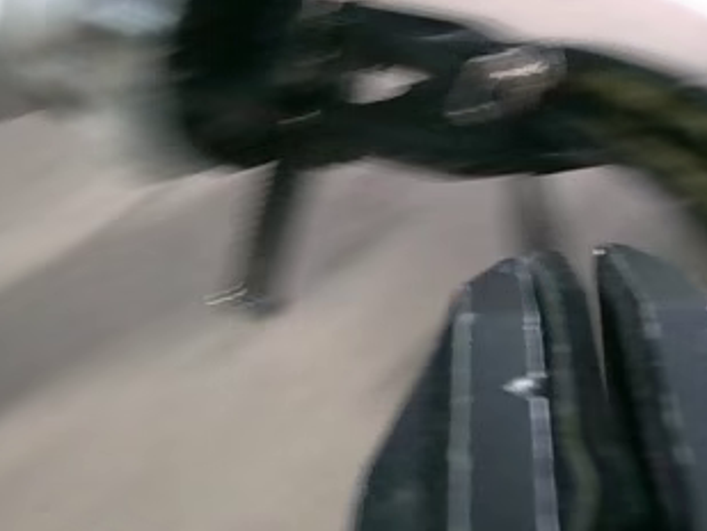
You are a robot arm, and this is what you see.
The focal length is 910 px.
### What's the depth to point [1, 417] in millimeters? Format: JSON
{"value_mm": 291}

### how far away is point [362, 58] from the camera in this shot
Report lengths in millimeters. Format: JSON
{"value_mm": 204}

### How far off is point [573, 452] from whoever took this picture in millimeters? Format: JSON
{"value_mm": 65}

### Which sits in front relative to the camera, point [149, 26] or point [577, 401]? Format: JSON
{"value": "point [577, 401]"}

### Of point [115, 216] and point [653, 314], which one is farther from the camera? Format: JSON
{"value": "point [115, 216]"}

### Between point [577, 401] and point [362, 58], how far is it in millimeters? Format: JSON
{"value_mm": 147}

